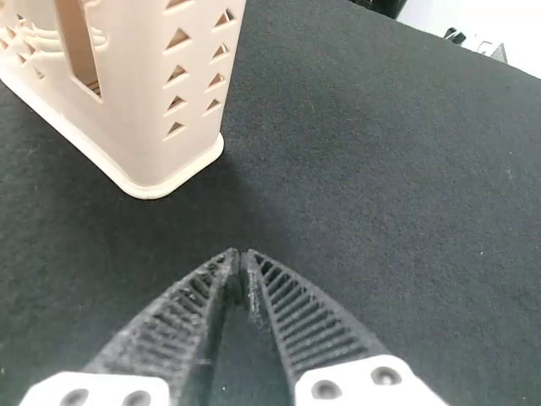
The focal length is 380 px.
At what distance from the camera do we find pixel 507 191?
0.27 m

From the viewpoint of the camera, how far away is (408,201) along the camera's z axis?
0.803 feet

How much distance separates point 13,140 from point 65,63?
7.1 centimetres

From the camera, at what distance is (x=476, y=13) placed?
1.21 metres

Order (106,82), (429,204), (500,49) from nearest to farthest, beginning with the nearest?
(106,82), (429,204), (500,49)

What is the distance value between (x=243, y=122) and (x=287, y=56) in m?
0.09

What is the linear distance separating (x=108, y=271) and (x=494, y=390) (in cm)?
19.6

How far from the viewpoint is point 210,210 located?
0.21 meters

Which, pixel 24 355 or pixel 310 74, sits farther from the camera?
pixel 310 74

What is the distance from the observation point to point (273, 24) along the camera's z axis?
1.061ft

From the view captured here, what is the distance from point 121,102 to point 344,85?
7.56 inches

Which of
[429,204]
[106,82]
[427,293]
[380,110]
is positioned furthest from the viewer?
[380,110]

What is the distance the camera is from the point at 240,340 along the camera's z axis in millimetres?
175

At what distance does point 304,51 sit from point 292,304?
0.26 meters

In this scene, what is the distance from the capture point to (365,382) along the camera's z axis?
0.08 m

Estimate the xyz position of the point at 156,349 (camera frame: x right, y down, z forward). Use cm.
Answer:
(-2.5, 3.5, 8.9)

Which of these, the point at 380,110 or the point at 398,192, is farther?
the point at 380,110

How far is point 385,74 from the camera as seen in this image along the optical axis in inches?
12.46

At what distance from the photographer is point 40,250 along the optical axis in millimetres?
181

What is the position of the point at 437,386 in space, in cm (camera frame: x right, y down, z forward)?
(8.1, 8.9, 18.3)

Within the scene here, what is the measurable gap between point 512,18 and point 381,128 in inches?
43.24

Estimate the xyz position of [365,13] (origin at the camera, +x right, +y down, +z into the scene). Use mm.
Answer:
(94, -174, 365)

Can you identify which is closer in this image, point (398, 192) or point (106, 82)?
point (106, 82)
